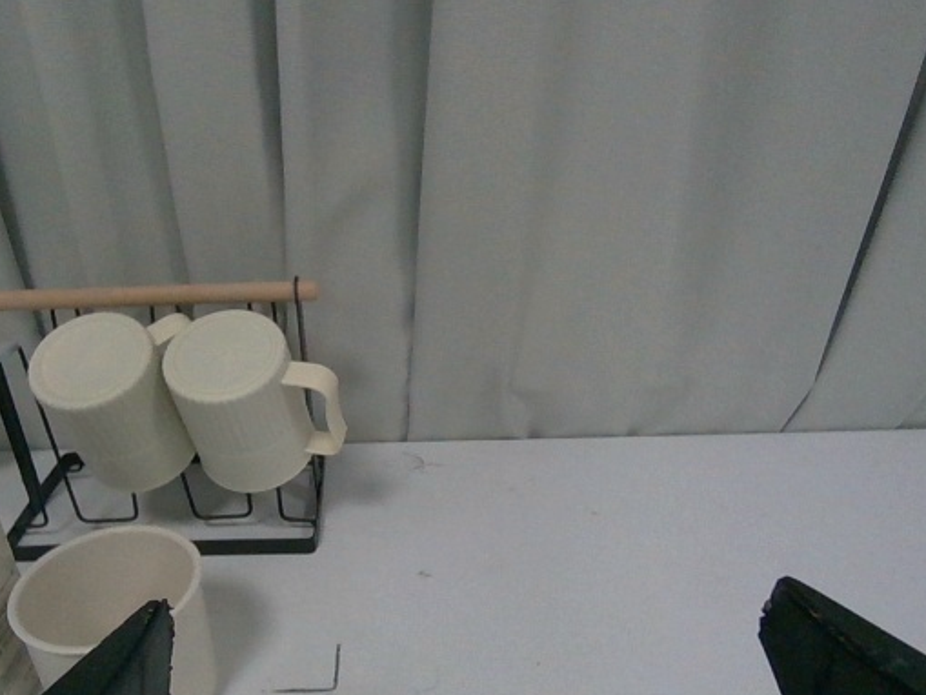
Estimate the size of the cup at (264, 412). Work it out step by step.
True size ~ 11.6 cm
Opposite edges: (220, 312), (293, 475)
Apparent size = sqrt((293 - 220)**2 + (475 - 312)**2) = 179 px
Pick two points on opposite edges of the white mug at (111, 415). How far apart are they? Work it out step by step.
True size ~ 11.7 cm
Opposite edges: (106, 311), (116, 488)
Apparent size = sqrt((116 - 106)**2 + (488 - 311)**2) = 177 px
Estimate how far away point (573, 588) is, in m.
0.483
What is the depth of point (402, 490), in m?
0.584
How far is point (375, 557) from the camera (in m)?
0.514
